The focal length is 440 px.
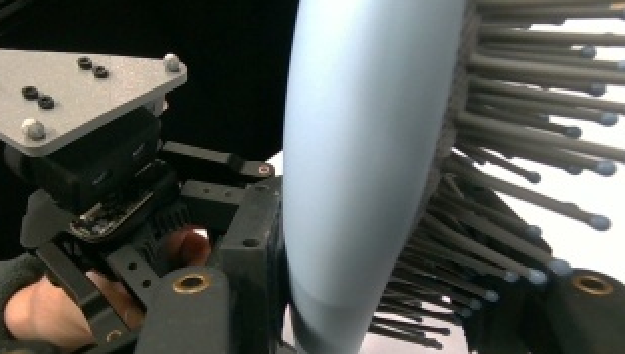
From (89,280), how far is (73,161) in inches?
1.66

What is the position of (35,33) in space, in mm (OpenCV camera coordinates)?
(-545, -282, 894)

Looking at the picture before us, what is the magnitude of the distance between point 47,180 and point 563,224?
0.854 feet

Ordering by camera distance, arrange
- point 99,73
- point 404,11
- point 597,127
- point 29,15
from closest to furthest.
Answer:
point 404,11 → point 99,73 → point 597,127 → point 29,15

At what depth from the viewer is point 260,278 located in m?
0.076

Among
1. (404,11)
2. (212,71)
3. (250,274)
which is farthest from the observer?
(212,71)

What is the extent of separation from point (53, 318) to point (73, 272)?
0.275 ft

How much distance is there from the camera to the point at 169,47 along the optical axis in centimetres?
102.9

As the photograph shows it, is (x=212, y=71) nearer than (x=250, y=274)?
No

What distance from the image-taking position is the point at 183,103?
1.085 meters

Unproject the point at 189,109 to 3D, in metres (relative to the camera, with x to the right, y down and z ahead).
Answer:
(-0.300, -0.164, 1.097)

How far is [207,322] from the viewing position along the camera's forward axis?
6.2 centimetres

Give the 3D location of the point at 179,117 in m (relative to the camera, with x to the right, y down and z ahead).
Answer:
(-0.323, -0.144, 1.092)

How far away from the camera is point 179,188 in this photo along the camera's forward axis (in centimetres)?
19.0

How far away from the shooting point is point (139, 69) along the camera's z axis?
0.154 m

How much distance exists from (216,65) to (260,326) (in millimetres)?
1083

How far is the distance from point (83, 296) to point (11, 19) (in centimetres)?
91.7

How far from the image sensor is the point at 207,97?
1109mm

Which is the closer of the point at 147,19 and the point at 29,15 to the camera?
the point at 29,15

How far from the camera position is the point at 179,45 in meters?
1.039

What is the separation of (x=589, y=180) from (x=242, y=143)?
3.252 ft

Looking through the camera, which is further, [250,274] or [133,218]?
[133,218]

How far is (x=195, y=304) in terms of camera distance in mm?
66
